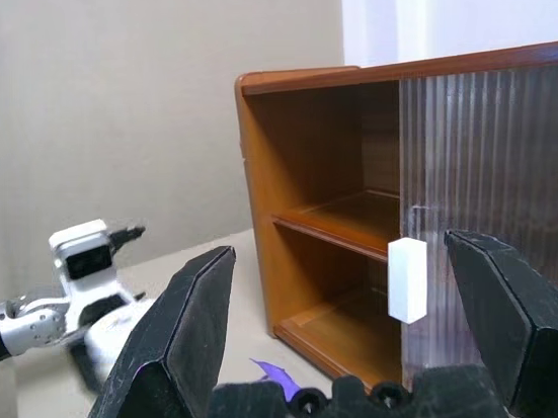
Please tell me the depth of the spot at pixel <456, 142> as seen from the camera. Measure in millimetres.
~257 millimetres
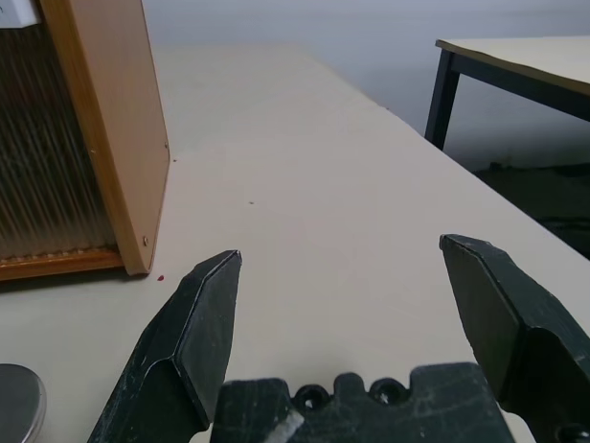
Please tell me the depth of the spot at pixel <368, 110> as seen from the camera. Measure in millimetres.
~436 millimetres
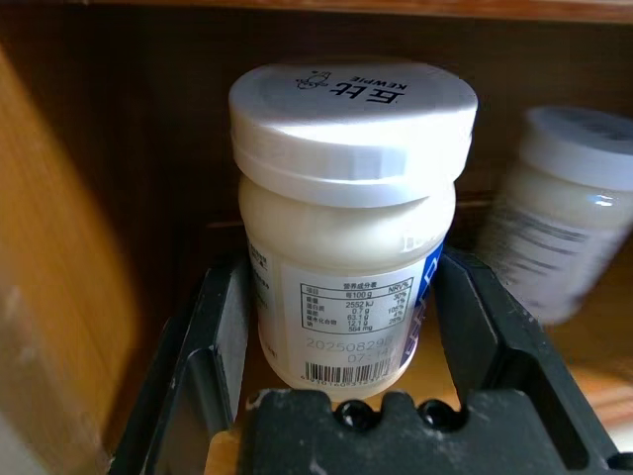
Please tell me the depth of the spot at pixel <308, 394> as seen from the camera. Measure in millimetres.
~61 millimetres
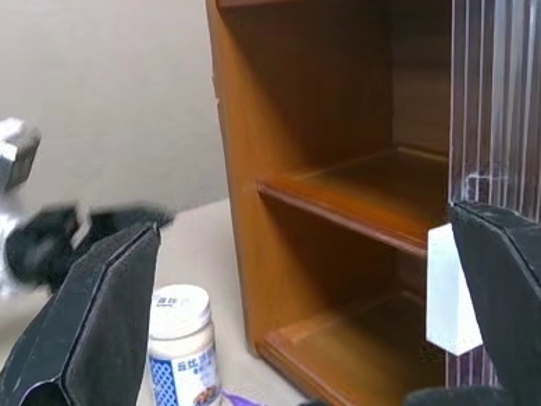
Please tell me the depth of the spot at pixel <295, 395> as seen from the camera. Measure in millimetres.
~416 millimetres
